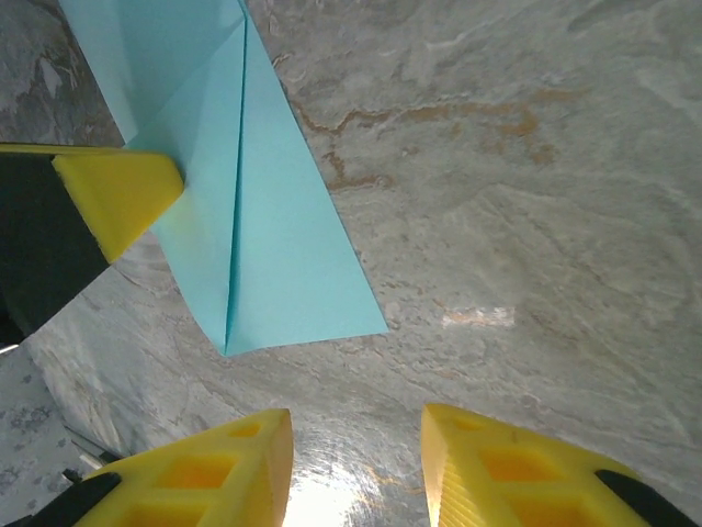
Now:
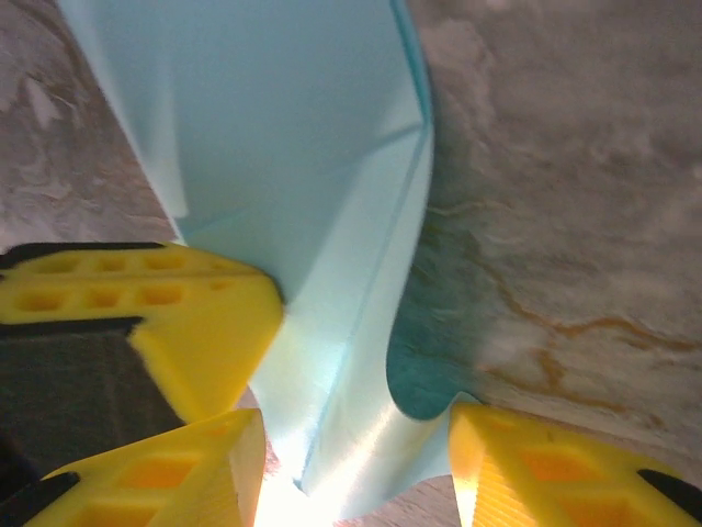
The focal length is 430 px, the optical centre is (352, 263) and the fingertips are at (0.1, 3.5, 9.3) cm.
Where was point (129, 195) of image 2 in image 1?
[108, 133]
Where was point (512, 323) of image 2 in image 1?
[313, 138]
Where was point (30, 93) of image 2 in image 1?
[42, 70]
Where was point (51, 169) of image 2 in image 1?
[59, 132]
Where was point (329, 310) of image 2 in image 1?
[214, 170]
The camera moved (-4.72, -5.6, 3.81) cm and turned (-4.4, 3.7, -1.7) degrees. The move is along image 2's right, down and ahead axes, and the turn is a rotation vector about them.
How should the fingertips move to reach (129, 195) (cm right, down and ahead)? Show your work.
Match in image 1: (108, 133)
Lens distortion: small
With the camera's turn undone = (108, 133) rotated by (4.4, -3.7, 1.7) degrees = (67, 82)
Disparity in y = 82 − 195 = -113 px
Pixels from centre = 82 − 263 = -181 px
Depth = (focal length × move down − pixels from centre × move ahead) / disparity = (430 × (-5.6) − (-181) × 3.81) / (-113) = (-2408 − (-689.61)) / (-113) = -1718.39 / (-113) = 15.2 cm
Right of the camera = (x − centre x) × depth / focal length = (129 − 352) × 15.2 / 430 = -7.9 cm
Down from the camera = (y − centre y) × depth / focal length = (195 − 263) × 15.2 / 430 = -2.4 cm
From the fingertips = (right, down, depth) − fingertips = (-7.9, -2.4, 15.2) − (0.1, 3.5, 9.3) = (-8.0, -5.9, 5.9) cm
Between the fingers? no
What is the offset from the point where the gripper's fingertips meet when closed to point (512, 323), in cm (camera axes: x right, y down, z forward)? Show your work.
Match in image 1: (313, 138)
Lens distortion: small
With the camera's turn undone = (313, 138) rotated by (4.4, -3.7, 1.7) degrees = (288, 99)
Disparity in x = 288 − 512 = -224 px
Pixels from centre = 288 − 352 = -64 px
Depth = (focal length × move right − pixels from centre × move ahead) / disparity = (430 × (-4.72) − (-64) × 3.81) / (-224) = (-2029.6 − (-243.84)) / (-224) = -1785.76 / (-224) = 8.0 cm
Right of the camera = (x − centre x) × depth / focal length = (512 − 352) × 8.0 / 430 = 3.0 cm
Down from the camera = (y − centre y) × depth / focal length = (323 − 263) × 8.0 / 430 = 1.1 cm
From the fingertips = (right, down, depth) − fingertips = (3.0, 1.1, 8.0) − (0.1, 3.5, 9.3) = (2.9, -2.4, -1.3) cm
Between the fingers? no
